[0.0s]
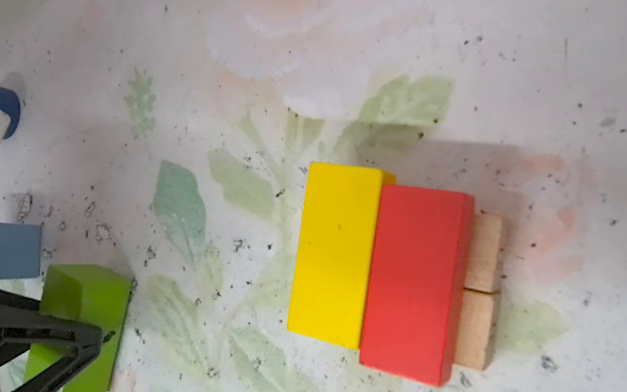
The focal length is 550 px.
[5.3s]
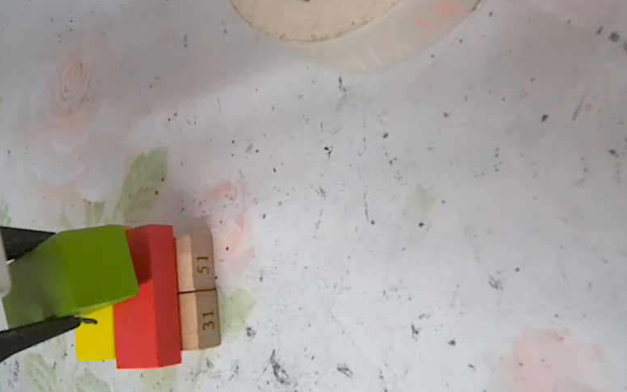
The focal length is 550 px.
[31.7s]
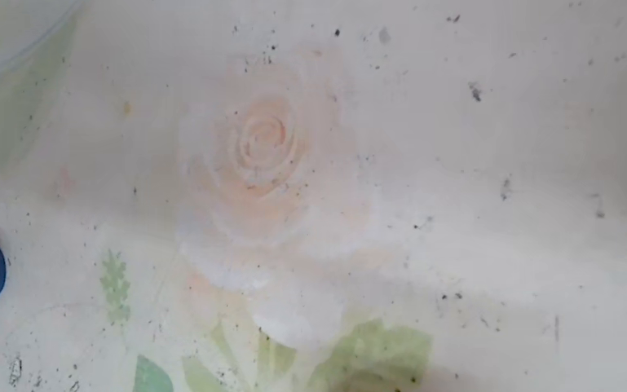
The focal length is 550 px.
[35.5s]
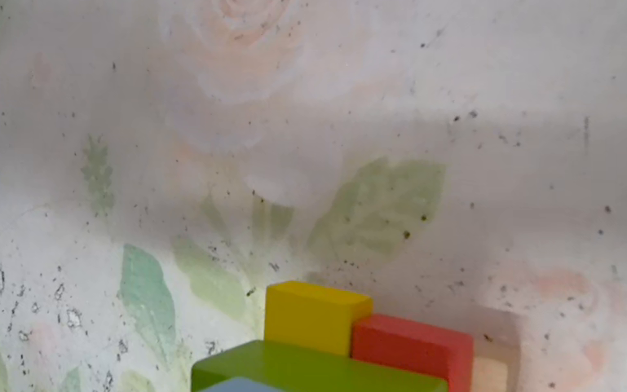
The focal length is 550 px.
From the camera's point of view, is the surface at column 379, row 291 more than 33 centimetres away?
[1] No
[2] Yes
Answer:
1
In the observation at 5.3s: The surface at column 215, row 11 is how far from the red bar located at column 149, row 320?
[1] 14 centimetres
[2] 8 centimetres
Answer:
1
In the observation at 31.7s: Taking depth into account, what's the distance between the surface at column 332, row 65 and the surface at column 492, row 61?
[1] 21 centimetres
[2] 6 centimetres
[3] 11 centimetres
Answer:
2
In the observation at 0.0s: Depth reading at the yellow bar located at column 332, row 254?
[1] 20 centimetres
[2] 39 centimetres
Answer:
1
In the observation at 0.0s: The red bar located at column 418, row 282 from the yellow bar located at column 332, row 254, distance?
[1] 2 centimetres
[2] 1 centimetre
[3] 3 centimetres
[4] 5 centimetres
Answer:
3
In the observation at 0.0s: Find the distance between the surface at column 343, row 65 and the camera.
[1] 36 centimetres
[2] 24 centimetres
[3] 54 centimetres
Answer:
2
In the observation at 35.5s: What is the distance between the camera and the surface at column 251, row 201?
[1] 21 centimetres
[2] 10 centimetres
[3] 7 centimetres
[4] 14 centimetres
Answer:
1
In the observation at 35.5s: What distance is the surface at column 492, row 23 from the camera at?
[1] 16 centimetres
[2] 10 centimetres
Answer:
1
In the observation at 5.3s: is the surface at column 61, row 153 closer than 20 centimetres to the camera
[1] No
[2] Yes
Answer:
1
